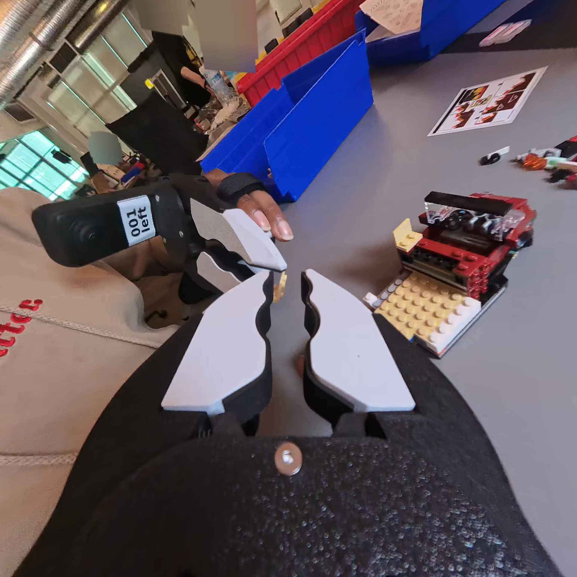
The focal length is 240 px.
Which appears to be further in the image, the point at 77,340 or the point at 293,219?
the point at 293,219

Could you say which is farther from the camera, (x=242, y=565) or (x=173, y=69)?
(x=173, y=69)

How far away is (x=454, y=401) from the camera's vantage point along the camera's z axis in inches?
2.52

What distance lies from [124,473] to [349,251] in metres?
0.249

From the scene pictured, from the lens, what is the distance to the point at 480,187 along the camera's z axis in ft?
0.731

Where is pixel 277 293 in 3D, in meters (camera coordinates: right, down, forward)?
(-0.008, 0.003, 0.162)

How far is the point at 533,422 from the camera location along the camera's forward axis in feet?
0.406

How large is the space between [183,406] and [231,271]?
129 millimetres

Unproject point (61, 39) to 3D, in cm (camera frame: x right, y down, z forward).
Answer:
(-389.8, -427.0, 415.7)

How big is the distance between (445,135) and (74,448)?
47.3cm

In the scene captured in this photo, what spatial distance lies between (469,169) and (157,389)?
12.39 inches

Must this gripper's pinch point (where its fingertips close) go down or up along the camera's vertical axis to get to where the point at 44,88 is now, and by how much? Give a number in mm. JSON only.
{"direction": "up", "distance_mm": 3869}

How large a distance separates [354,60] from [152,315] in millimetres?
1815

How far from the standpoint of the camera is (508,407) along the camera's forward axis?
13.1 centimetres

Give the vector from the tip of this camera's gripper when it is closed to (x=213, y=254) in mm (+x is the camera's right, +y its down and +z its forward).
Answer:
(-61, -19, 52)

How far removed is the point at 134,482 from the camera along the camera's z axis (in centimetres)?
4.6

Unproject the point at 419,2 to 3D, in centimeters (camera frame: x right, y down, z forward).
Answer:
(24.8, -54.1, 45.8)

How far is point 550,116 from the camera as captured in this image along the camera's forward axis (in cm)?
22.7

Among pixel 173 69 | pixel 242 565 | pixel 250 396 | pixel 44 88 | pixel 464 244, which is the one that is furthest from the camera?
pixel 44 88

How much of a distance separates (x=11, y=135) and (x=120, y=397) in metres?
7.361

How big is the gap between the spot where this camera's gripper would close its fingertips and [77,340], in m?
0.208

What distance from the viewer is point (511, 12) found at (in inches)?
14.84

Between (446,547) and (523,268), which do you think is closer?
(446,547)

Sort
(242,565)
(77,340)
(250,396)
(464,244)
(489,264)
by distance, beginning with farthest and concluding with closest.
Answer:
(77,340)
(464,244)
(489,264)
(250,396)
(242,565)

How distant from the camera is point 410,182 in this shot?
276 mm

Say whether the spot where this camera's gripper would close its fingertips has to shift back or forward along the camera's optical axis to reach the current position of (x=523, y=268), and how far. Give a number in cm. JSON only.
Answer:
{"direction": "forward", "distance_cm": 2.2}

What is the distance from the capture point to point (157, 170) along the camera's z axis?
145.11 inches
